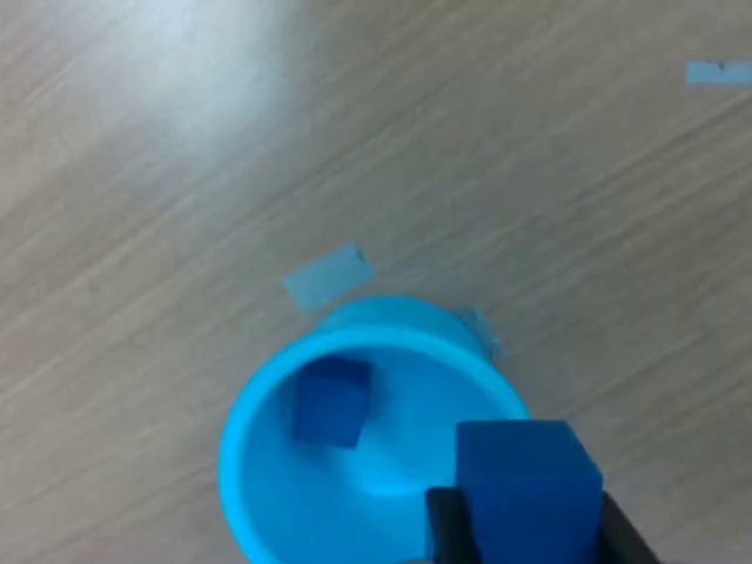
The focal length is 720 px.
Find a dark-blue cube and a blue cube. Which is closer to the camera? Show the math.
Dark-blue cube: pixel (333, 387), depth ≈ 26.2 cm
Blue cube: pixel (531, 484), depth ≈ 13.8 cm
Comparison: 13.8 < 26.2
Closer to the camera: blue cube
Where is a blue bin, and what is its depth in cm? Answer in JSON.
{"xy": [303, 502], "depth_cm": 25.6}
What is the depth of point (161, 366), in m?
0.294
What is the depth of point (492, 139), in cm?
26.6
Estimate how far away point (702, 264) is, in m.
0.272
